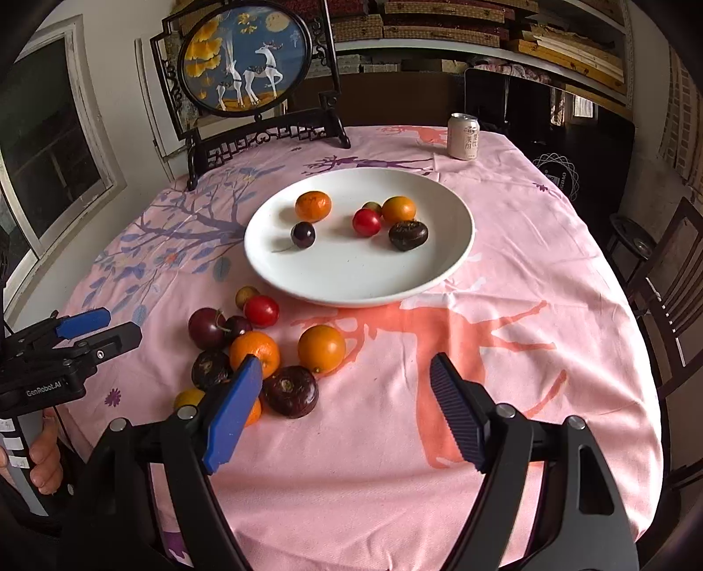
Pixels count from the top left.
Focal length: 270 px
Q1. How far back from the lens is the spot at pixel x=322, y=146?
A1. ~56.7 centimetres.

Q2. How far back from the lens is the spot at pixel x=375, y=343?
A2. ~21.8 centimetres.

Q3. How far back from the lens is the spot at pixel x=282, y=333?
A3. ~23.3 centimetres.

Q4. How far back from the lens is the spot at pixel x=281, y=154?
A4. ~56.3 centimetres.

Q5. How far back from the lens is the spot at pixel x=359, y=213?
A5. ~29.0 centimetres.

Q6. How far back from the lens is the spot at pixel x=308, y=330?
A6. ~19.9 centimetres.

